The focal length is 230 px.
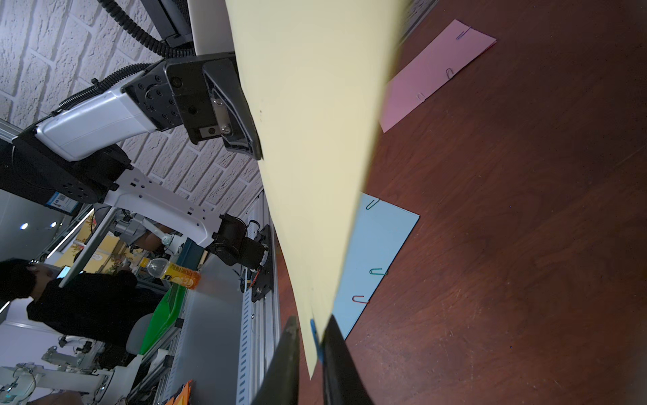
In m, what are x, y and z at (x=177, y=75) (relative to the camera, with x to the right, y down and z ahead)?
(-0.104, -0.089, 0.176)

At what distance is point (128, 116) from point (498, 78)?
1.619ft

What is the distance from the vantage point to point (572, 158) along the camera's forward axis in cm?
21.9

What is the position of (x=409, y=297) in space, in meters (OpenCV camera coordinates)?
(0.117, 0.110, 0.272)

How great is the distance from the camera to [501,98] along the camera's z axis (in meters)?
0.303

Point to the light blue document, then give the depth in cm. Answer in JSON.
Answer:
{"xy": [378, 245], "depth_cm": 33.9}

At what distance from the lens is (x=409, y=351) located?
0.803 feet

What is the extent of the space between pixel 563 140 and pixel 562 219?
0.082 metres

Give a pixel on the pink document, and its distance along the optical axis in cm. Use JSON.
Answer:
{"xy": [434, 73], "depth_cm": 42.6}

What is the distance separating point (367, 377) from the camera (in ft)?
0.868

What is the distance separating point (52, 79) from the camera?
1.873ft

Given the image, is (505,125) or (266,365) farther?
(505,125)

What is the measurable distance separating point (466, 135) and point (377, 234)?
0.179m

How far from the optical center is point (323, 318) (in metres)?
0.085

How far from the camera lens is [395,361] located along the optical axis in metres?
0.251

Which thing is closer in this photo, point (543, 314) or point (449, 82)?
point (543, 314)

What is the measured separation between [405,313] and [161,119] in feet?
1.195

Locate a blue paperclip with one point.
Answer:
(315, 338)

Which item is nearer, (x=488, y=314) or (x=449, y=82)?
(x=488, y=314)

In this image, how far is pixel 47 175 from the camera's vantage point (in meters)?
0.336
